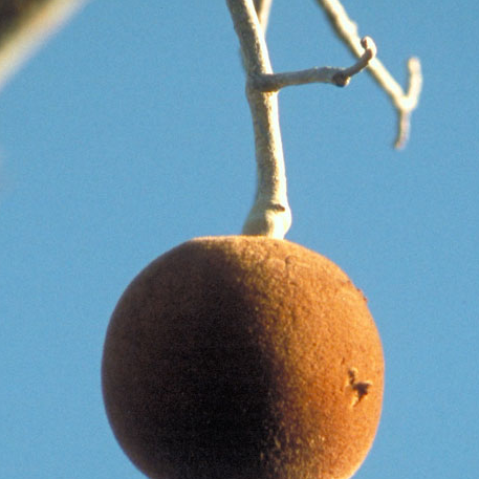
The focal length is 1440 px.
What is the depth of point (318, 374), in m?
0.471
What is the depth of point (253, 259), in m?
0.486
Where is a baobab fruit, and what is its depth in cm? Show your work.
Position in the image: (243, 374)
Edge pixels: (124, 292), (365, 456)
Apparent size = sqrt((365 - 124)^2 + (456 - 292)^2) = 292 px
Actual size: about 9.6 cm
Depth = focal length * actual size / apparent size = 1440 * 9.6 / 292 = 47.3 cm
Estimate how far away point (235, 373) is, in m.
0.463
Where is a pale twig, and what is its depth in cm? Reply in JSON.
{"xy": [255, 65], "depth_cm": 51.5}
